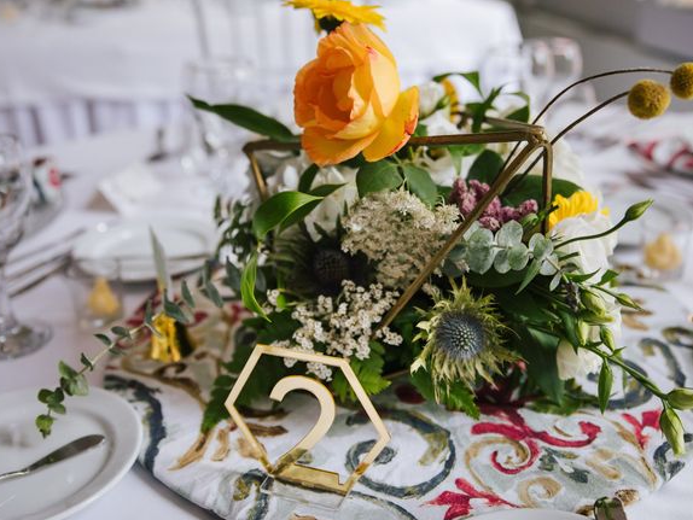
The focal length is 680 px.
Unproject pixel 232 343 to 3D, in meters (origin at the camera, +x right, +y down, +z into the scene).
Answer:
(-0.13, 0.09, 0.76)

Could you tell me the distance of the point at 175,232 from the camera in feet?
3.48

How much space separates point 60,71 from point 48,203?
1.27m

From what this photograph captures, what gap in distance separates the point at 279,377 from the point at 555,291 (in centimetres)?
26

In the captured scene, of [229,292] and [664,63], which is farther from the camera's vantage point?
[664,63]

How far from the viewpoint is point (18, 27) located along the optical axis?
7.55 ft

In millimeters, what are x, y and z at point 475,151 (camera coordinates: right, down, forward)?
(124, -104, 651)

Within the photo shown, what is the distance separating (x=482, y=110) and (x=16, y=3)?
9.51ft

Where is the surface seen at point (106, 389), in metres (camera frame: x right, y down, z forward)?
(-0.24, 0.13, 0.69)

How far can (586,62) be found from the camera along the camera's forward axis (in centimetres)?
347

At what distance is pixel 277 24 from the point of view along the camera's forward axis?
7.79 ft

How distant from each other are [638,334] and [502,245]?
31cm

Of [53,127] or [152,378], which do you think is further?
[53,127]

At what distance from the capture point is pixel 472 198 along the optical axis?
1.87ft

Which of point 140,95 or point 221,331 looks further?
point 140,95

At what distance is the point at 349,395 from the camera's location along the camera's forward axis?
622 millimetres

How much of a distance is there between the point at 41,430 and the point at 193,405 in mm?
142

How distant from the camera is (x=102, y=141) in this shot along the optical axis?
149 cm

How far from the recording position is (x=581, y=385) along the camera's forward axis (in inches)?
25.8

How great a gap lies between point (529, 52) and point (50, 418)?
3.62 feet

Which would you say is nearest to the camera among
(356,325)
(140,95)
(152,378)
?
(356,325)

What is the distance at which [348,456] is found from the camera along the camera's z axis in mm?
587

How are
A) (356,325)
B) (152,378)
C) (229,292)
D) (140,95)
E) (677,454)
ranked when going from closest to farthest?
(677,454), (356,325), (152,378), (229,292), (140,95)
